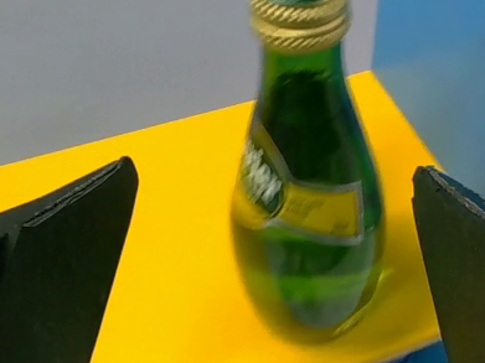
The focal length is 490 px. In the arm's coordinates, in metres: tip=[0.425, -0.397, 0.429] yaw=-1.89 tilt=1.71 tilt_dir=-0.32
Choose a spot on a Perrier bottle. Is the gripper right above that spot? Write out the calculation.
Perrier bottle: pixel (309, 222)
Going straight down, the gripper lands at: (274, 217)
Offset right in the picture ~ 0.012 m
Offset up in the picture ~ -0.002 m
Picture right, in the arm's axes = (cos(yaw), sin(yaw)) = (cos(-1.89), sin(-1.89)) = (-0.314, -0.949)
Picture up, in the arm's axes = (-sin(yaw), cos(yaw)) = (0.949, -0.314)
Move = offset right * picture right + offset up * picture up = 0.012 * (-0.314, -0.949) + (-0.002) * (0.949, -0.314) = (-0.006, -0.011) m
Target = tip + move = (0.425, -0.397) + (-0.006, -0.011) = (0.419, -0.408) m
Length of the move = sqrt((-0.006)**2 + (-0.011)**2) = 0.013 m
Lined up (within 0.02 m)? 0.013 < 0.02, so yes
